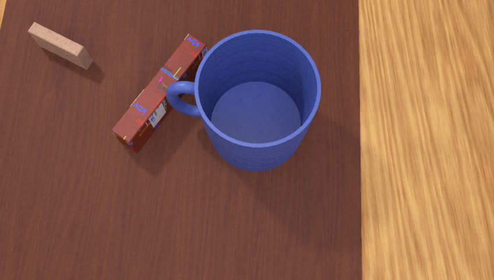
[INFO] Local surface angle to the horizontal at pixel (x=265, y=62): 87°
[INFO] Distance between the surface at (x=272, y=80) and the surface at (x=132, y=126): 135 mm
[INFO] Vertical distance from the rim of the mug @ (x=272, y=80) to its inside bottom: 87 mm
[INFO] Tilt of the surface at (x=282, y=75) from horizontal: 87°
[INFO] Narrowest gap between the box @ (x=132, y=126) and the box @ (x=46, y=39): 72 mm
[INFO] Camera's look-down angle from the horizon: 73°
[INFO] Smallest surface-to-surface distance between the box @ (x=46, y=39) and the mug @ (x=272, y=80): 100 mm
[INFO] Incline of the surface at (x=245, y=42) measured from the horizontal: 89°
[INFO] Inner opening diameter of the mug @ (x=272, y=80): 91 mm
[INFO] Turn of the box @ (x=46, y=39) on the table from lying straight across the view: 28°
